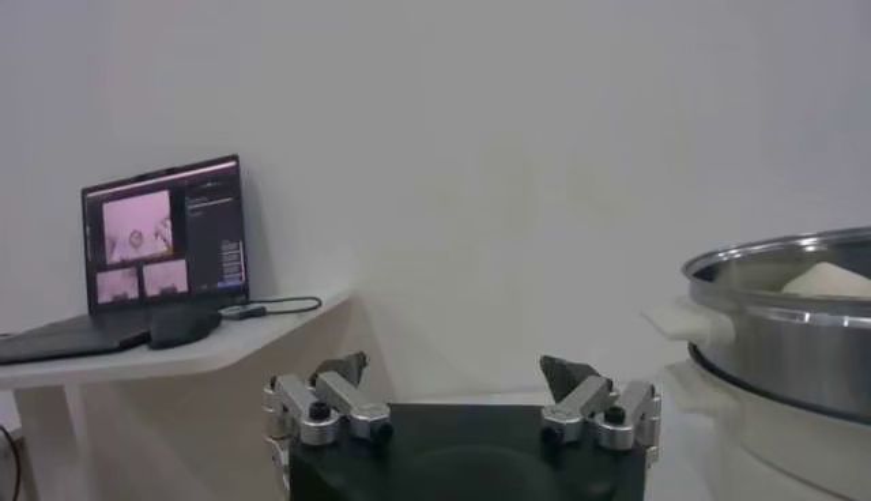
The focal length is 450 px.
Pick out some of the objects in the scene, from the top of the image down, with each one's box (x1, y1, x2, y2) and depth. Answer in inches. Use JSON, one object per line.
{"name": "black laptop", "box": [0, 155, 249, 365], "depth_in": 31.6}
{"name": "silver steamer pot", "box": [649, 227, 871, 425], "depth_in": 10.6}
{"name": "black cable", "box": [222, 295, 323, 321], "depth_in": 24.9}
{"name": "black computer mouse", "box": [148, 306, 222, 350], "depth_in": 20.1}

